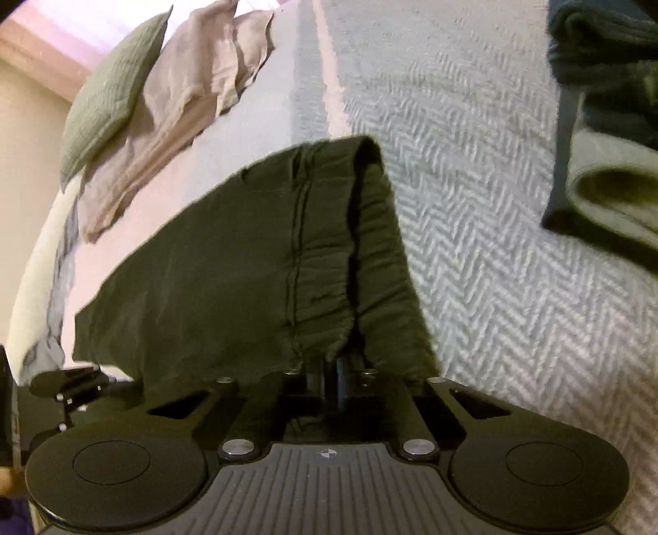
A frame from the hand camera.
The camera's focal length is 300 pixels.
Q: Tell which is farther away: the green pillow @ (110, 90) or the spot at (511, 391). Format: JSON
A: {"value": "green pillow @ (110, 90)"}
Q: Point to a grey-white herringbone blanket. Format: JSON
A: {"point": [472, 246]}
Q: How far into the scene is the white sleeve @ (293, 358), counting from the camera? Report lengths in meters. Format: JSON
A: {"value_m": null}
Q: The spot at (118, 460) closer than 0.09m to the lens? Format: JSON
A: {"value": true}
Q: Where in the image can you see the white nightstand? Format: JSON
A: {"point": null}
